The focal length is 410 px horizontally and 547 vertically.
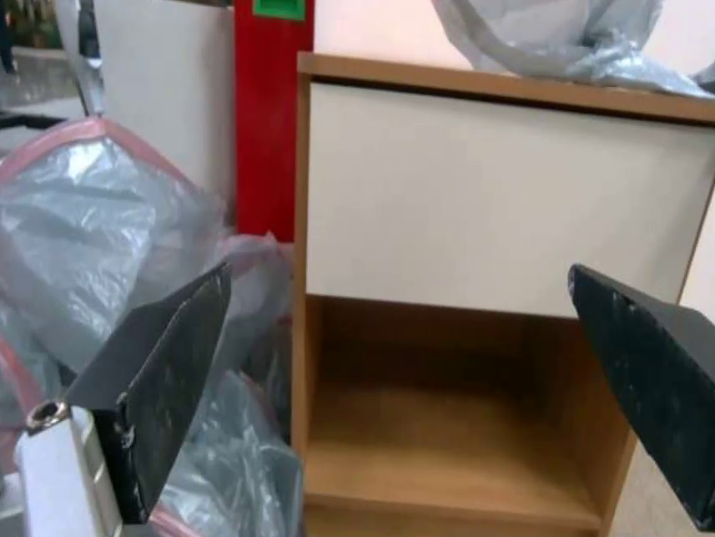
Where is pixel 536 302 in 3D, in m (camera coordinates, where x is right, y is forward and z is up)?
(0.175, 0.396, -0.025)

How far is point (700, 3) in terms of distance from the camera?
63.0cm

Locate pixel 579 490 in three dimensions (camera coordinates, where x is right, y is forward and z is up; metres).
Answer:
(0.291, 0.528, -0.218)

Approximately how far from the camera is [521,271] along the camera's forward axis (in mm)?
386

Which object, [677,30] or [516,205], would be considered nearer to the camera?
[516,205]

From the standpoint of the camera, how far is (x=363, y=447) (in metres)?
0.557

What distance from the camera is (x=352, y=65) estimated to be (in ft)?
1.096

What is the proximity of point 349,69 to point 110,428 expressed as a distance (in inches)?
11.89

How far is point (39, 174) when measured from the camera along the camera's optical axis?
0.347 metres

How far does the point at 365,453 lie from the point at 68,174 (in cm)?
40.9

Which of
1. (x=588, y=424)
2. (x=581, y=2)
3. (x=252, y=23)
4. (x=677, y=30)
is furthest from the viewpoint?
(x=252, y=23)

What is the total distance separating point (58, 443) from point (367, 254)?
0.322 meters

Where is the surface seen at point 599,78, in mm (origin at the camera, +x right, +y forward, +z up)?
(208, 346, 122)

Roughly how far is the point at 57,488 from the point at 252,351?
511mm

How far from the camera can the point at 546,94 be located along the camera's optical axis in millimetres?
336

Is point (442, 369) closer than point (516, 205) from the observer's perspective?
No

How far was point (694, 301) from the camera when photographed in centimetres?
76.9

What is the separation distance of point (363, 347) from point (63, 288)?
48.4 centimetres

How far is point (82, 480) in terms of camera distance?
2.46 inches

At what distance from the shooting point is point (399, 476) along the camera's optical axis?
525 mm

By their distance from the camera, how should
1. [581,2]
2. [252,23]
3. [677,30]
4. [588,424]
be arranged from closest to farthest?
[581,2], [588,424], [677,30], [252,23]

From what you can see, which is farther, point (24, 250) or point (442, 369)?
point (442, 369)

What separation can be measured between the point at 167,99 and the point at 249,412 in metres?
0.668
